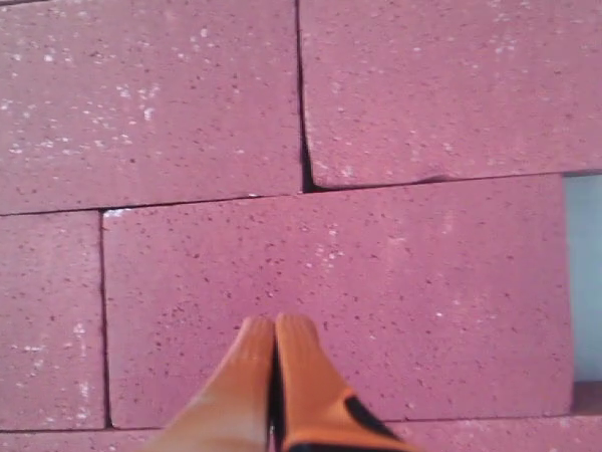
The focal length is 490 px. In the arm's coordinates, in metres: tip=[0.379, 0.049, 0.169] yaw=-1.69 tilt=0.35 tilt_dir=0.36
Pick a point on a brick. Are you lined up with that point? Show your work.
Brick: at (341, 301)
Spot straight below the gripper: (317, 268)
Offset right in the image ≈ 0.013 m
Offset up in the image ≈ -0.017 m
Image right, in the arm's axes = (cos(yaw), sin(yaw)) = (cos(-1.69), sin(-1.69)) = (-0.119, -0.993)
Image up, in the arm's axes = (-sin(yaw), cos(yaw)) = (0.993, -0.119)
Move = offset right × image right + offset up × image up = 0.013 × (-0.119, -0.993) + (-0.017) × (0.993, -0.119) = (-0.018, -0.011) m
New position = tip + move = (0.379, 0.049) + (-0.018, -0.011) = (0.361, 0.038) m
Distance to move = √((-0.018)² + (-0.011)²) = 0.021 m
Lined up (within 0.02 m)? 0.021 ≥ 0.02, so no
